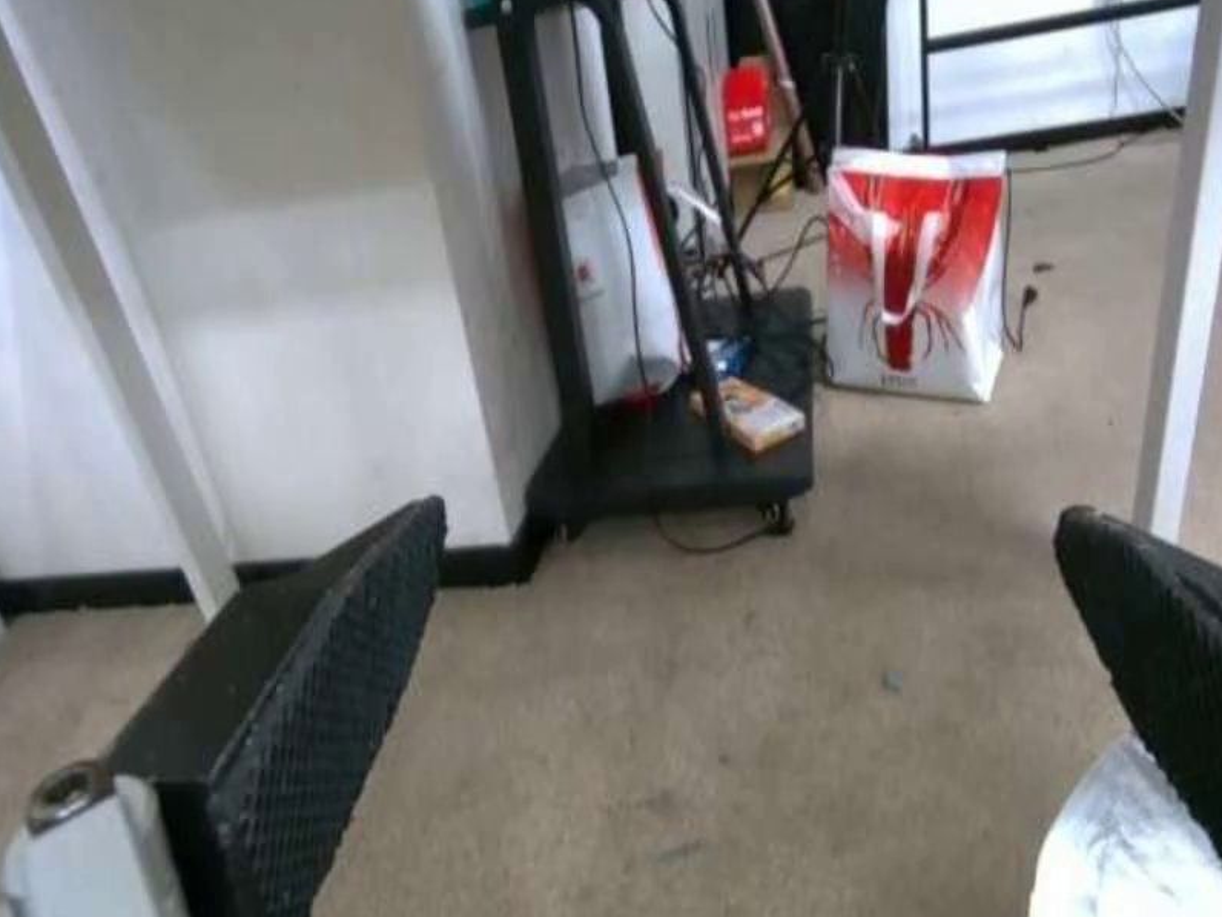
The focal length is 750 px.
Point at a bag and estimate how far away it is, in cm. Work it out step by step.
Pixel: (914, 320)
Edges: (829, 274), (1001, 276)
Span in the image = √((1001 - 829)² + (276 - 274)²) = 172 px
Actual span ≈ 27.6 cm
Distance from the camera = focal length · actual span / span in the image = 750 · 27.6 / 172 = 120.3 cm
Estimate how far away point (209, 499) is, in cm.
105.7
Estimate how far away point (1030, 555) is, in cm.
92.4
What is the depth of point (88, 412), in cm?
105.0
